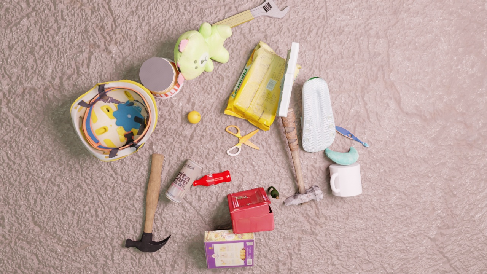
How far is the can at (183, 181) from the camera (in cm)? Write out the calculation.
Endpoints: (196, 162), (171, 200)
True span ≈ 13.9 cm
Apparent span = √((196 - 171)² + (200 - 162)²) = 45 px
Focal length ≈ 350 px
Depth = focal length × true span / apparent span = 350 × 13.9 / 45 = 108.1 cm
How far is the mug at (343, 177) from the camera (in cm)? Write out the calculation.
Endpoints: (345, 165), (345, 196)
True span ≈ 9.8 cm
Apparent span = 196 - 165 = 31 px
Depth = focal length × true span / apparent span = 350 × 9.8 / 31 = 110.6 cm
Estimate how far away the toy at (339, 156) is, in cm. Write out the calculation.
Endpoints: (326, 155), (358, 153)
True span ≈ 10.3 cm
Apparent span = √((358 - 326)² + (155 - 153)²) = 32 px
Depth = focal length × true span / apparent span = 350 × 10.3 / 32 = 112.7 cm
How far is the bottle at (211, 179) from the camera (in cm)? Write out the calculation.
Endpoints: (192, 183), (230, 175)
True span ≈ 12.0 cm
Apparent span = √((230 - 192)² + (183 - 175)²) = 39 px
Depth = focal length × true span / apparent span = 350 × 12.0 / 39 = 107.7 cm
